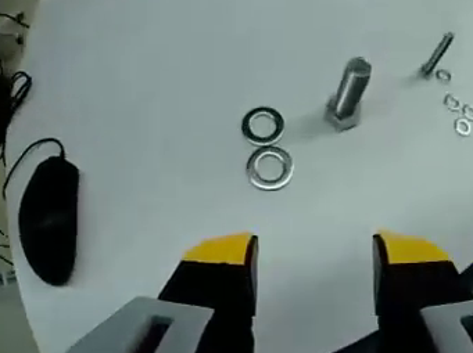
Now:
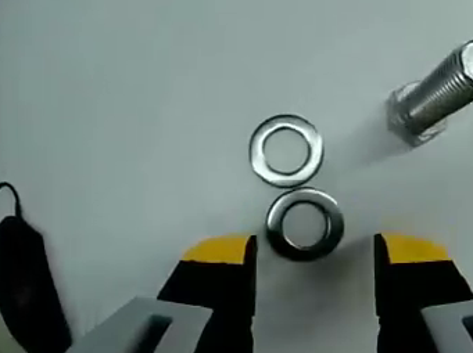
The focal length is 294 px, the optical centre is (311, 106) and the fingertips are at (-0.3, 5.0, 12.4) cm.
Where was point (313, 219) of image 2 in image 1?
[276, 165]
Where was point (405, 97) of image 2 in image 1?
[334, 98]
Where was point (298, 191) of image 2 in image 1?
[268, 148]
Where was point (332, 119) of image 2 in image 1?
[292, 109]
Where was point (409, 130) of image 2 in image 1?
[337, 119]
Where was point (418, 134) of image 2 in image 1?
[340, 121]
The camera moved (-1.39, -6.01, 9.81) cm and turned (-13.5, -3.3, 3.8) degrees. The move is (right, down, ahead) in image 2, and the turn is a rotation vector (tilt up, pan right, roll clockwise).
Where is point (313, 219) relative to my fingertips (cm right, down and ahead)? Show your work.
Match in image 1: (276, 165)
Lens distortion: small
Without the rotation = (276, 165) rotated by (13.5, 3.3, -3.8) degrees = (295, 96)
Shift in y = 96 - 219 = -123 px
Pixels from centre = 96 - 106 = -10 px
Depth = (focal length * move down - pixels from centre * move ahead) / shift = (294 * (-6.01) - (-10) * 9.81) / (-123) = (-1766.94 - (-98.1)) / (-123) = -1668.84 / (-123) = 13.6 cm
Right of the camera ≈ 0.1 cm
Down from the camera ≈ 5.5 cm
Offset = (right, down, depth) - fingertips = (0.1, 5.5, 13.6) - (-0.3, 5.0, 12.4) = (0.4, 0.5, 1.2) cm
Between the fingers? maybe
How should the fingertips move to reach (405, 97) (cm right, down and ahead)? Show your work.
Match in image 1: (334, 98)
Lens distortion: small
Without the rotation = (334, 98) rotated by (13.5, 3.3, -3.8) degrees = (349, 24)
Shift in y = 24 - 97 = -73 px
Pixels from centre = 24 - 106 = -82 px
Depth = (focal length * move down - pixels from centre * move ahead) / shift = (294 * (-6.01) - (-82) * 9.81) / (-73) = (-1766.94 - (-804.42)) / (-73) = -962.52 / (-73) = 13.2 cm
Right of the camera ≈ 4.4 cm
Down from the camera ≈ -0.4 cm
Offset = (right, down, depth) - fingertips = (4.4, -0.4, 13.2) - (-0.3, 5.0, 12.4) = (4.7, -5.4, 0.8) cm
Between the fingers? no
